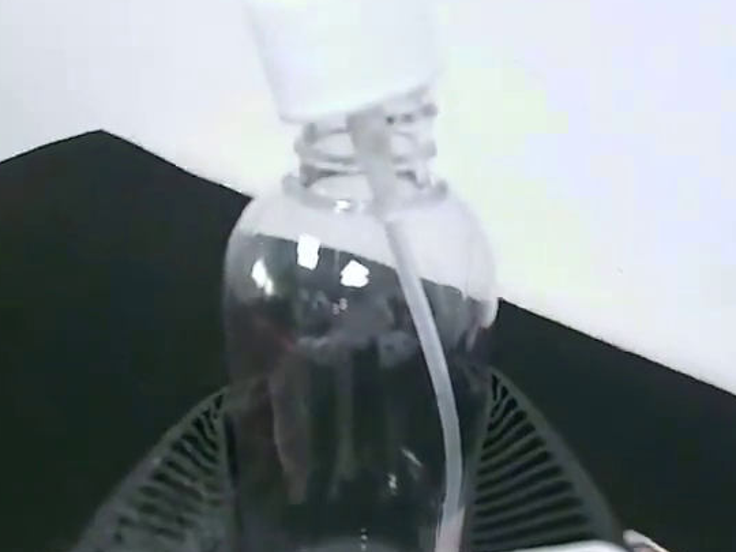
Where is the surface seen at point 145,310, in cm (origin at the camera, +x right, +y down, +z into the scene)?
(-9.7, 1.5, 27.4)

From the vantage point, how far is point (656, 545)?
0.603 feet

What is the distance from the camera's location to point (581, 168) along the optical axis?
0.912 ft

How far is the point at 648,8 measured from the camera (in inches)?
9.50

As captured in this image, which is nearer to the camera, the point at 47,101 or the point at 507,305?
the point at 507,305

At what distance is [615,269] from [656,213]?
1.23 inches

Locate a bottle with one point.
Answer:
(346, 329)

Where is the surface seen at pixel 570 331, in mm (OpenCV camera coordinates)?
(90, 25, 274)

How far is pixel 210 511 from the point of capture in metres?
0.094

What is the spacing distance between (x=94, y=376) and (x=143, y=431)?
0.121 feet

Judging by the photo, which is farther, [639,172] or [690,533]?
[639,172]

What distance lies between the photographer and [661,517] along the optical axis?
0.195m

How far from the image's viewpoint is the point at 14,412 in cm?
22.4

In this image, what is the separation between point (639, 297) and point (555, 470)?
20.7 cm

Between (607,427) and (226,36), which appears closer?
(607,427)

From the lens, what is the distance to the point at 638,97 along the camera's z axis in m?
0.255

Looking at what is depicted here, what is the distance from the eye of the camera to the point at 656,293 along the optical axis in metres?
0.274

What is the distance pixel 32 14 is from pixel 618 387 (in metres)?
0.477
